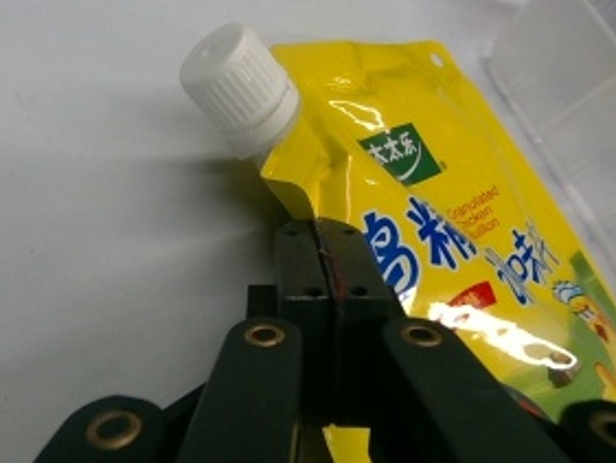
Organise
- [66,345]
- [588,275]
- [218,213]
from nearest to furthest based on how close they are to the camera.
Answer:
[66,345], [218,213], [588,275]

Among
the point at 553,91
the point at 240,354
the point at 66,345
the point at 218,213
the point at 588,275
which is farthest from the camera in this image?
the point at 553,91

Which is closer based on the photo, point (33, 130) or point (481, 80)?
point (33, 130)

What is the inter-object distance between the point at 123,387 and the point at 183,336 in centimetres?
1.7

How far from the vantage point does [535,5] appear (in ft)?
0.748

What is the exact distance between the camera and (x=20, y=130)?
10.4 cm

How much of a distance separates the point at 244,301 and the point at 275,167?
37mm

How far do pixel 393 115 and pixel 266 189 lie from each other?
4.4cm

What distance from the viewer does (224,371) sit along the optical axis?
6.0 centimetres

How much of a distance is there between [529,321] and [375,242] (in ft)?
0.153

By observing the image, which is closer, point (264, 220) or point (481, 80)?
point (264, 220)

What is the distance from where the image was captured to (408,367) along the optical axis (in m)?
0.064

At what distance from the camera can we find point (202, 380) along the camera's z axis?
0.102 metres

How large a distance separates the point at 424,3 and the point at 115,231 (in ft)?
0.713

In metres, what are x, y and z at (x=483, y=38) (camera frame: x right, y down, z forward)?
(0.097, -0.108, 0.274)

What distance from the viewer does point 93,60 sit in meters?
0.124

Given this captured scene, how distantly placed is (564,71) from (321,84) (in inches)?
5.86

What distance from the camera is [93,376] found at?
9.0cm

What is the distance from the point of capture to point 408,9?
0.241 meters

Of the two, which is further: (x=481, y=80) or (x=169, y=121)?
(x=481, y=80)

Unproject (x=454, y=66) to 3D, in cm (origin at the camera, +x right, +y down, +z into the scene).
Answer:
(5.7, -6.4, 19.1)

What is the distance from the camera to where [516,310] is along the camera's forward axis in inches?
4.80

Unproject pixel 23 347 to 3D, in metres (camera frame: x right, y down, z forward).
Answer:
(-0.054, 0.022, 0.086)
